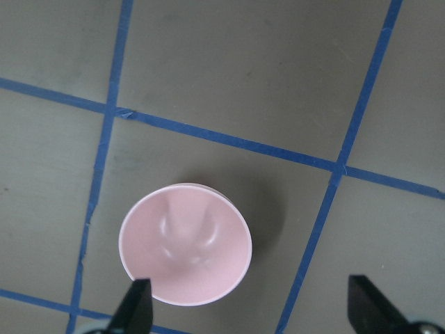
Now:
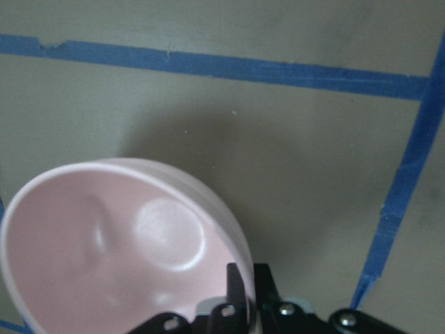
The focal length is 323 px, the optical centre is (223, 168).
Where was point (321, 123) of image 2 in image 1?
[62, 119]
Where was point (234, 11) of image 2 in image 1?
[22, 63]
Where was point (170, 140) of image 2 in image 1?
out of view
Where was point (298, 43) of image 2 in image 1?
[50, 81]
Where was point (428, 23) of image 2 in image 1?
[101, 82]
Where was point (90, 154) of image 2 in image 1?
out of view
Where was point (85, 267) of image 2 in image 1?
out of view
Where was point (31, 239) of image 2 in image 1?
out of view
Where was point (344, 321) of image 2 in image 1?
on the gripper
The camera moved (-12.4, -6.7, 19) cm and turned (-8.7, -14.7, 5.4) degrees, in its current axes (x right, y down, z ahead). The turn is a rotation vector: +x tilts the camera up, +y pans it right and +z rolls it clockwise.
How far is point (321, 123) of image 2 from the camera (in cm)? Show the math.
In image 1: (62, 119)
Lens distortion: small
Corrected for the turn = (62, 119) rotated by (8.7, 14.7, -5.4) degrees = (147, 85)
Parallax in x = 147 − 321 = -174 px
Pixels from centre = 147 − 223 = -76 px
Depth = (focal length × move right − pixels from centre × move ahead) / parallax = (323 × (-12.4) − (-76) × 19) / (-174) = (-4005.2 − (-1444)) / (-174) = -2561.2 / (-174) = 14.7 cm
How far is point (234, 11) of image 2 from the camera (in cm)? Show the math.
In image 1: (22, 63)
Lens distortion: small
Corrected for the turn = (22, 63) rotated by (8.7, 14.7, -5.4) degrees = (105, 37)
Parallax in x = 105 − 234 = -129 px
Pixels from centre = 105 − 223 = -118 px
Depth = (focal length × move right − pixels from centre × move ahead) / parallax = (323 × (-12.4) − (-118) × 19) / (-129) = (-4005.2 − (-2242)) / (-129) = -1763.2 / (-129) = 13.7 cm
